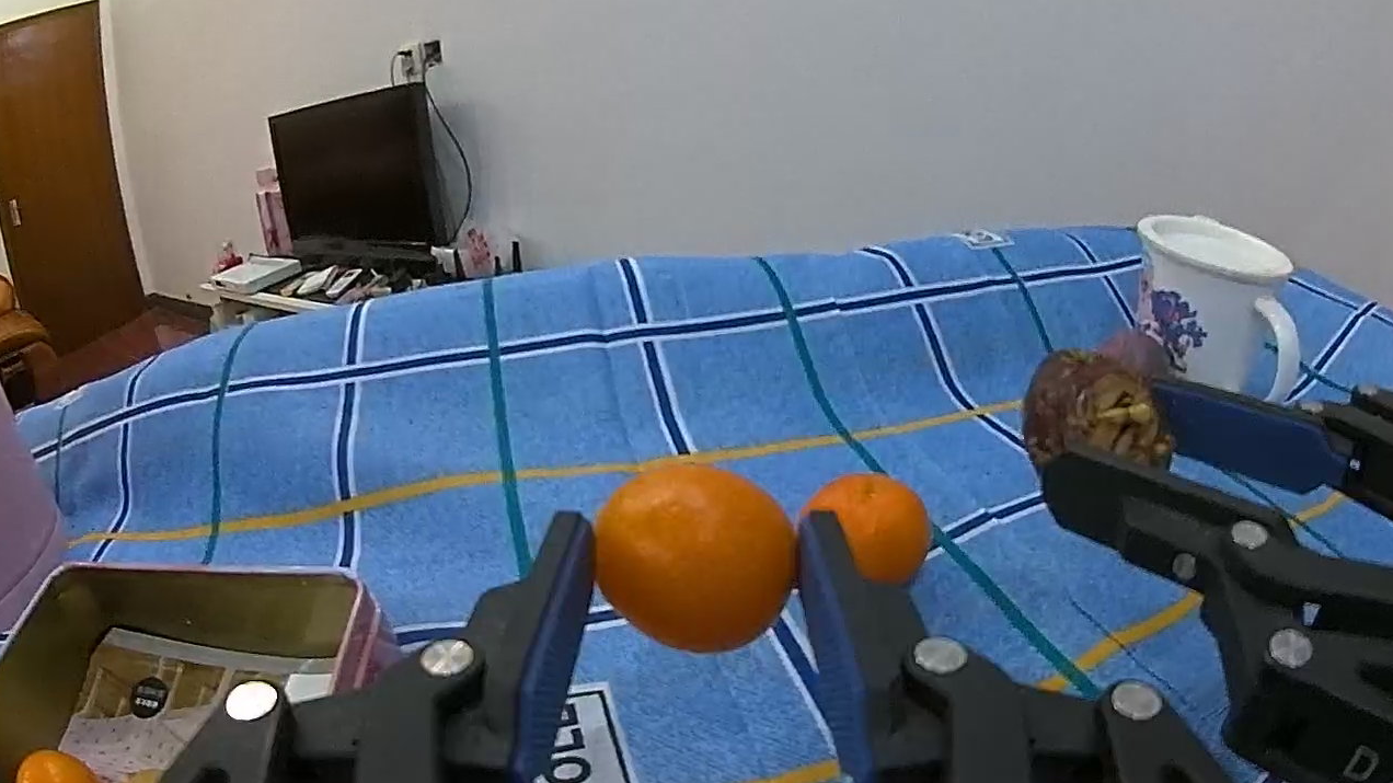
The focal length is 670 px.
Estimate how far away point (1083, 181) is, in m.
1.053
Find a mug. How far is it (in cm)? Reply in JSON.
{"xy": [1209, 280], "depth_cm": 26.0}
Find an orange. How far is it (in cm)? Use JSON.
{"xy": [692, 548], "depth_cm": 11.2}
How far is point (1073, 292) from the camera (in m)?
0.374
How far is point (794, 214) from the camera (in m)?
1.338
